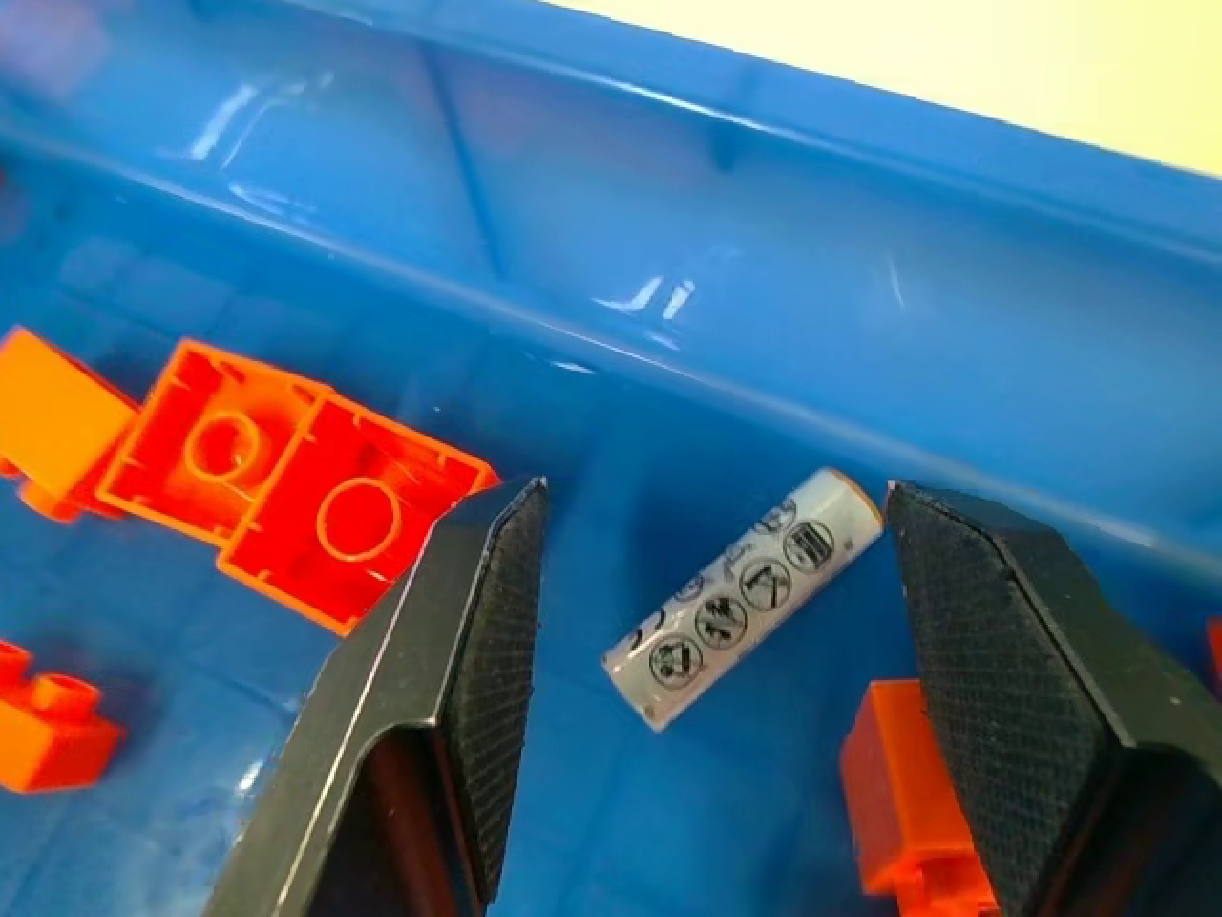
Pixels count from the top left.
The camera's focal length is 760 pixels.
Q: Would the battery at (825, 524) be in the half of this photo touching the neighbouring image if the neighbour went on the right?
A: yes
Q: For someone standing behind the camera and looking the same way, is the battery at (825, 524) to their right or left?
A: right
